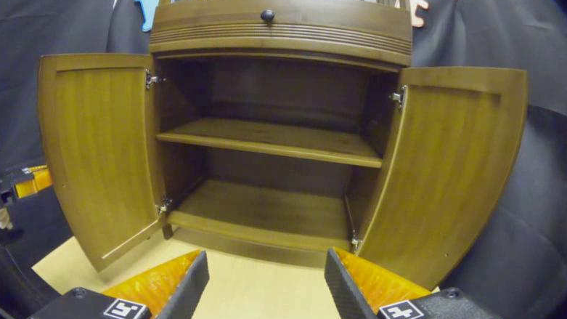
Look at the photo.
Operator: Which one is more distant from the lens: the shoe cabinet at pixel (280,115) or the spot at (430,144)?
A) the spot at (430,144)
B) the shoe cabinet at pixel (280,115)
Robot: B)
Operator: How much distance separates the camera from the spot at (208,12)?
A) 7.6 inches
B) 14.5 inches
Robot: B)
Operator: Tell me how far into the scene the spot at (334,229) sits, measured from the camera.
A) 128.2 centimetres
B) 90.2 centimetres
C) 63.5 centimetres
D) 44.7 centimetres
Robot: C)
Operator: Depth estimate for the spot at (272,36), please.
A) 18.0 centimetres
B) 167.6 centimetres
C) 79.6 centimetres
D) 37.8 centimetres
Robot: D)
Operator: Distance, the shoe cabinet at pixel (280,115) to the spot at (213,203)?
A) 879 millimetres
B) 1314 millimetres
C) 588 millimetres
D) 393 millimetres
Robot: D)
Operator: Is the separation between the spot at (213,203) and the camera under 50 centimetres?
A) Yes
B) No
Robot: B)
